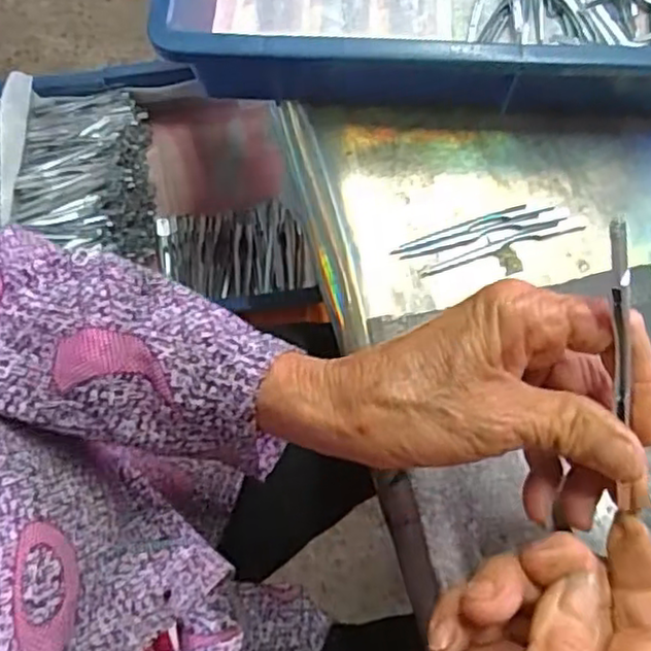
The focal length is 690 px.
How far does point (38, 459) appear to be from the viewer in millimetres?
283

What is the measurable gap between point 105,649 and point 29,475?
0.07 meters

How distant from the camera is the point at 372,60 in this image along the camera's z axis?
377 millimetres

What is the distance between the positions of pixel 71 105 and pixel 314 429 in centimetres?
64.0

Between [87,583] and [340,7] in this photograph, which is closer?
[87,583]

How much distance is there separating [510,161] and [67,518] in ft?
1.06

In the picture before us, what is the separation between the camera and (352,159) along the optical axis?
0.44 metres

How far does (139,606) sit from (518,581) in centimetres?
15.3

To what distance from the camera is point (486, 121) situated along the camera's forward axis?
0.43 m

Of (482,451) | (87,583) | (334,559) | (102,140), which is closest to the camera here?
(482,451)

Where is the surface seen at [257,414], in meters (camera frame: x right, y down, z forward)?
(-0.024, 0.030, 0.254)

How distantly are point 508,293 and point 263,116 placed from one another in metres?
0.60

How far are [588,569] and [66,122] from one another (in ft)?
2.29

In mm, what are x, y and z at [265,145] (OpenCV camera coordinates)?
(-67, -206, 766)

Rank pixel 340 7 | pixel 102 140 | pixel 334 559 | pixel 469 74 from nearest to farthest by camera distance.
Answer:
pixel 469 74 → pixel 340 7 → pixel 102 140 → pixel 334 559

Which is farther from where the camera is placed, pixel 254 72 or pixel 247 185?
pixel 247 185

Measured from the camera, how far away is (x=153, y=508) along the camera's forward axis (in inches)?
13.49

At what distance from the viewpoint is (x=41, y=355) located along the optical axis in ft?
0.92

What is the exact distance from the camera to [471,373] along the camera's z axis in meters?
0.23

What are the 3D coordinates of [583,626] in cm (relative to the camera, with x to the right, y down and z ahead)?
(8.1, 9.2, 22.4)

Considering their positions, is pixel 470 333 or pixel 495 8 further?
pixel 495 8

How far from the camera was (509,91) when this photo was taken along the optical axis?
1.311ft

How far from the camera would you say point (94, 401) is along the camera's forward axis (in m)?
0.27
